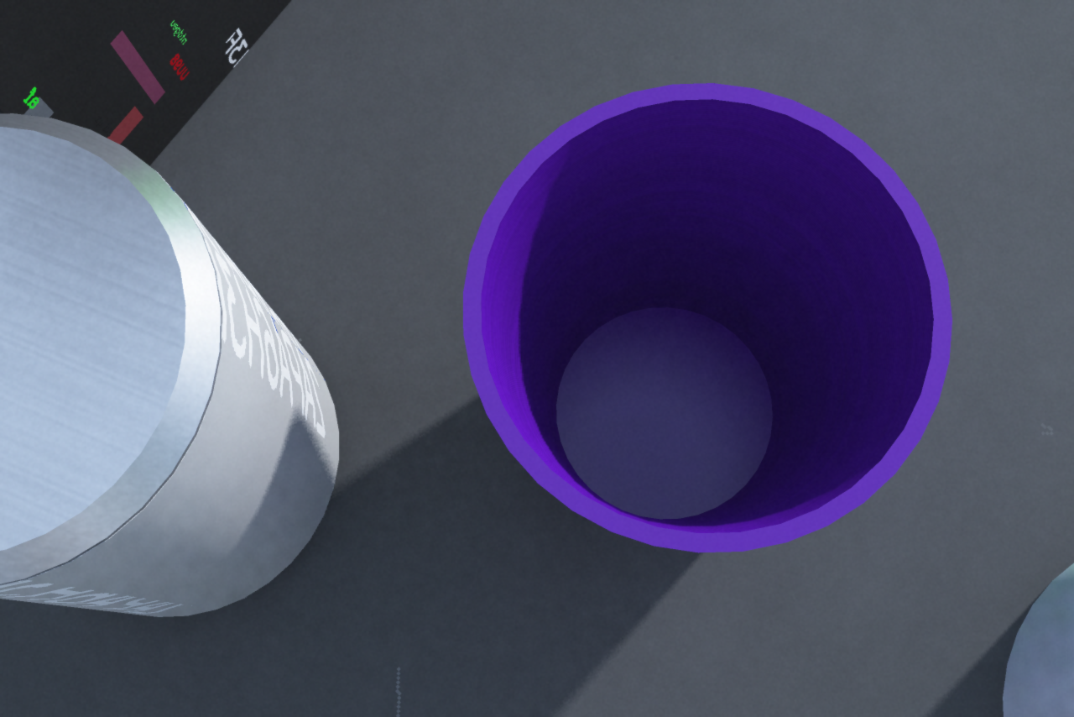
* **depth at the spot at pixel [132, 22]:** 264 millimeters.
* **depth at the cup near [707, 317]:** 290 millimeters.
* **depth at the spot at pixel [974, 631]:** 275 millimeters.
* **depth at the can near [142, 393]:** 179 millimeters.
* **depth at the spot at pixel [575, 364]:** 288 millimeters.
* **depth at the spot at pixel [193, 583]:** 234 millimeters.
